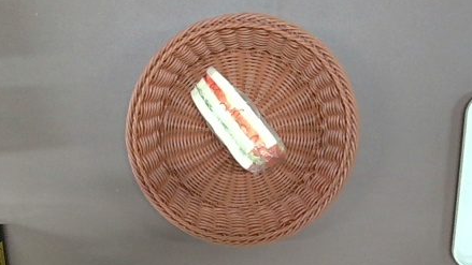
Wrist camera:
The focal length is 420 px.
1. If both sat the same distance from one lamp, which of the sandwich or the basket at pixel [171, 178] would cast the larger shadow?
the basket
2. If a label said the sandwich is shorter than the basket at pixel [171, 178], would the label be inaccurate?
no
